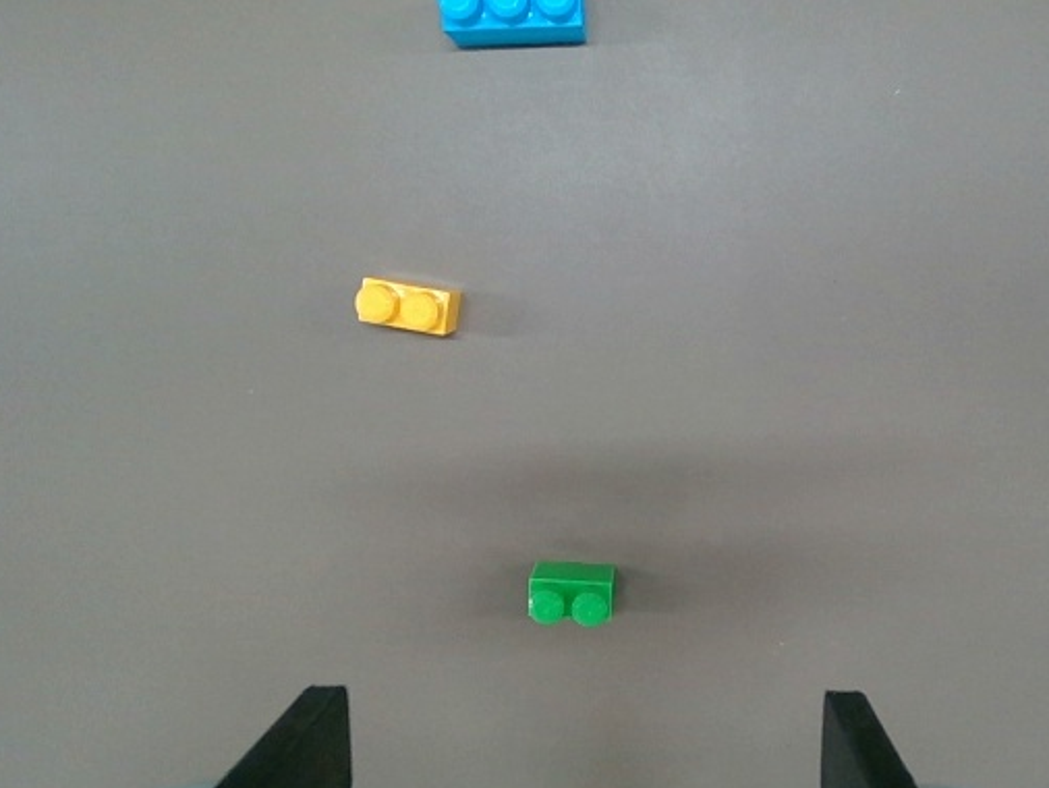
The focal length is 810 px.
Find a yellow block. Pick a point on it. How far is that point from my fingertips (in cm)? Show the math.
Where the fingertips would meet: at (590, 708), depth ≈ 16.4 cm
Yellow block: at (409, 307), depth ≈ 55.8 cm
Ahead = object depth − fingertip depth = 55.8 − 16.4 = 39.4 cm
Right of the fingertips ≈ -15.0 cm
Down from the fingertips ≈ -13.0 cm
Distance = √(ahead² + right² + down²) = √(39.4² + (-15.0)² + (-13.0)²) = 44.1 cm
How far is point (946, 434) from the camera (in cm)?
62.0
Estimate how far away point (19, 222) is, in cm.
59.3
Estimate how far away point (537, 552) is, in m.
0.638
